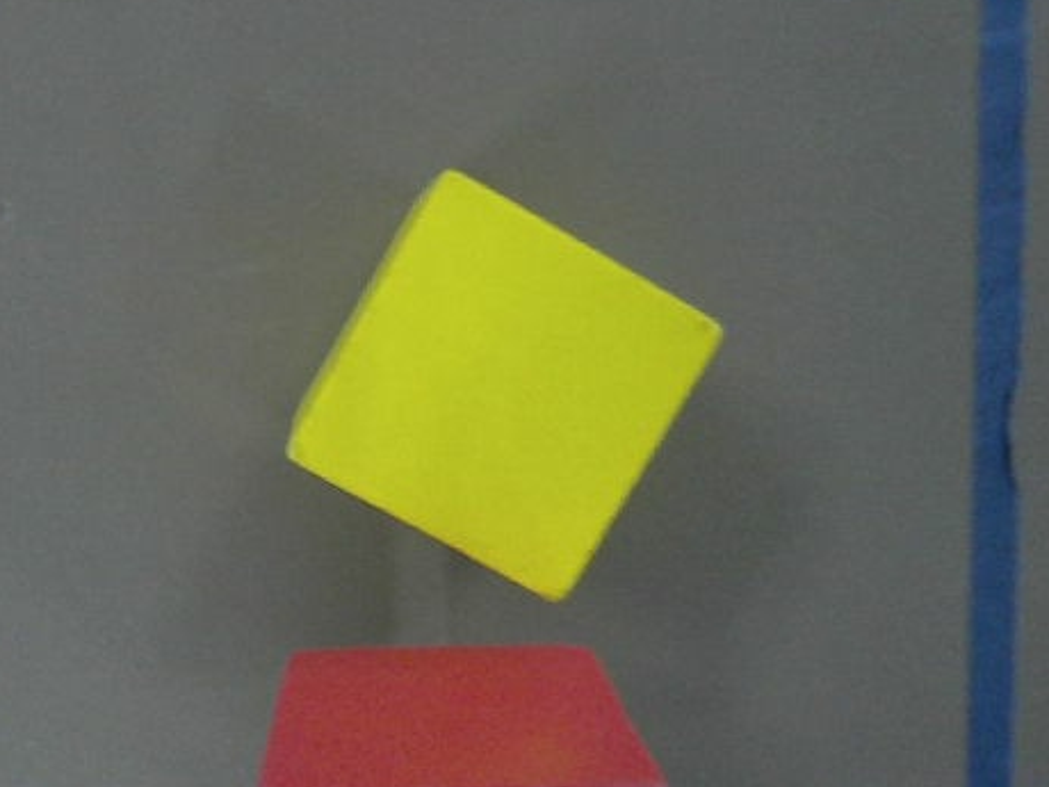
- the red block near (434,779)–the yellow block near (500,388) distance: 6 centimetres.
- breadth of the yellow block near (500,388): 5 centimetres.
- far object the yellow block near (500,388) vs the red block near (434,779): The yellow block.
